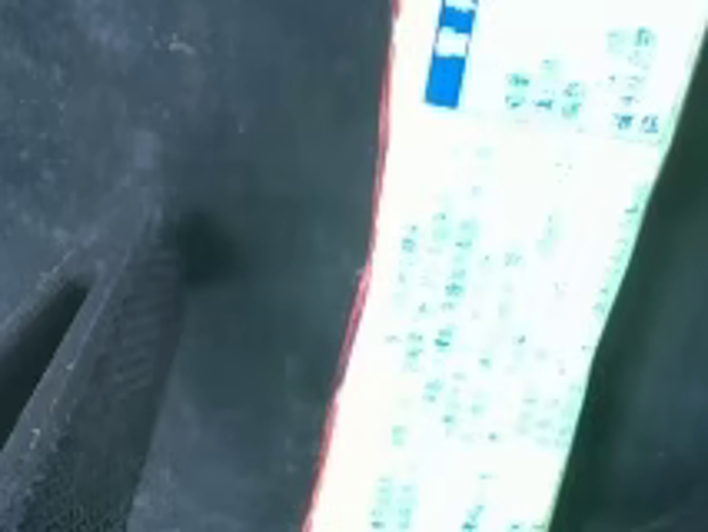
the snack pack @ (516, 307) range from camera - 10 centimetres
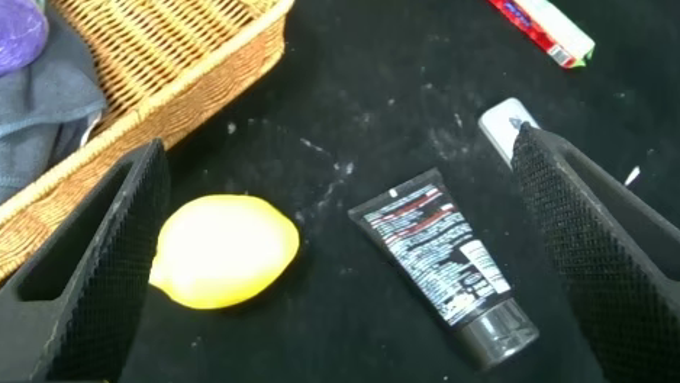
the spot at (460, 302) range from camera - 29 centimetres
